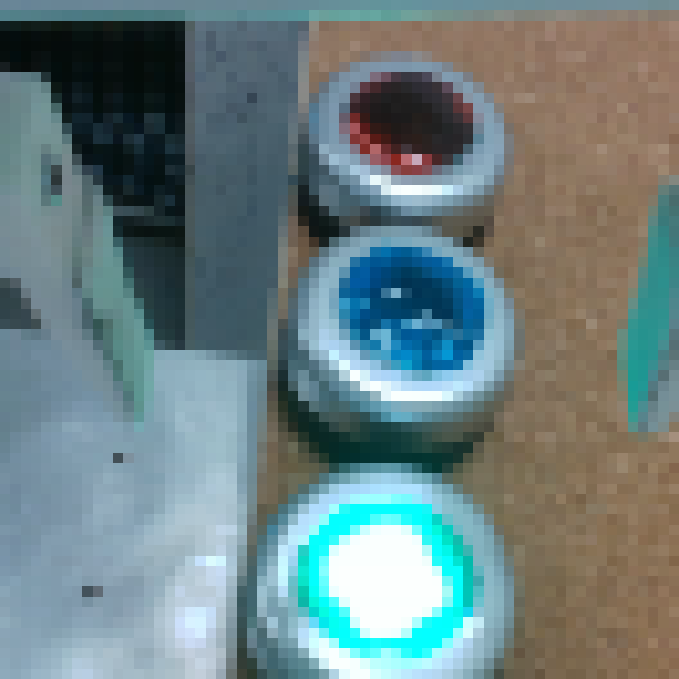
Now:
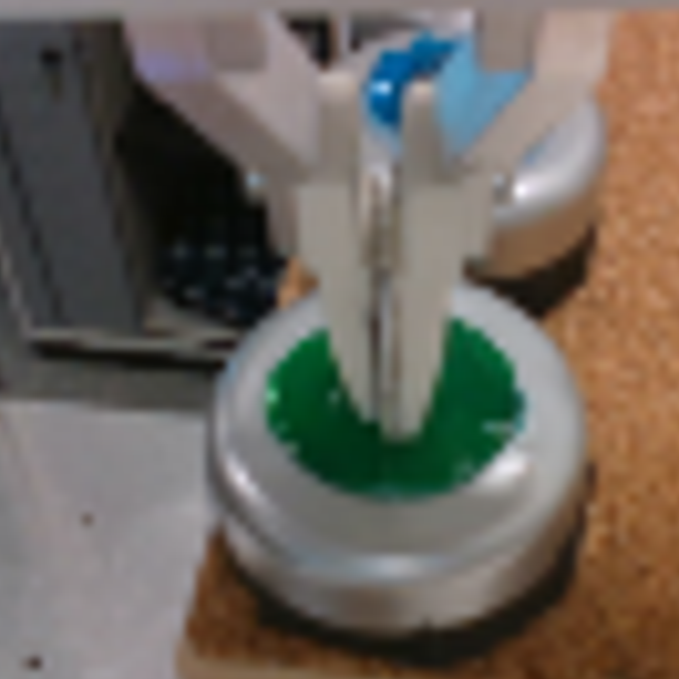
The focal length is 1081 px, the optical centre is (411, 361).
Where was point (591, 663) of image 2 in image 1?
out of view
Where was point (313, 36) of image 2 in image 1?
out of view
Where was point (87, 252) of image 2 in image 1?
out of view
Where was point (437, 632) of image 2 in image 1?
out of view
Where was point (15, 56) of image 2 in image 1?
out of view
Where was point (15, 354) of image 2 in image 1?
out of view
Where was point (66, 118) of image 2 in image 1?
out of view
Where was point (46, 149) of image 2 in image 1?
out of view
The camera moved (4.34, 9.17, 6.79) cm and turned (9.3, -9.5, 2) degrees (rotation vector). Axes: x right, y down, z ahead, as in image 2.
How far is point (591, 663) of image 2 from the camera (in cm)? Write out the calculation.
Same point in image 1: out of view, so can't triangulate
Depth ≈ 19.3 cm
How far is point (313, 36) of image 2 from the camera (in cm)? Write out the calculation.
Same point in image 1: out of view, so can't triangulate
Depth ≈ 161.7 cm
